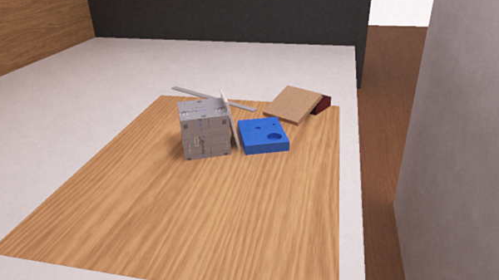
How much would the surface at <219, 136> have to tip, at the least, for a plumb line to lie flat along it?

0 degrees

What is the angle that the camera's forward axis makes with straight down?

61 degrees

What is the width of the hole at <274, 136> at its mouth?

2.9 cm

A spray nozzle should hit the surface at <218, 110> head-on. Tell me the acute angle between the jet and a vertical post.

0 degrees

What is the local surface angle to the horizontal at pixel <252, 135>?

0 degrees

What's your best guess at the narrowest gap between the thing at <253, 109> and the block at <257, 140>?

7.6 cm

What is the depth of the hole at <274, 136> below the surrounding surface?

1.1 cm

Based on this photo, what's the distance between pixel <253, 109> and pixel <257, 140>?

18.1 cm

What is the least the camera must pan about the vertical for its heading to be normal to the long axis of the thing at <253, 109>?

36 degrees

